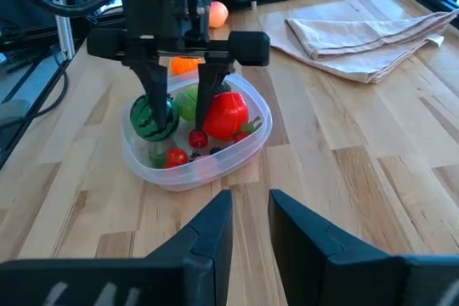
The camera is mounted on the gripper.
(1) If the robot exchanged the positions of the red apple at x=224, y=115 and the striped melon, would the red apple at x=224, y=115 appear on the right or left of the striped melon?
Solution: Left
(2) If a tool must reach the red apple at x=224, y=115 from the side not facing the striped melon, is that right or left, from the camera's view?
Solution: Right
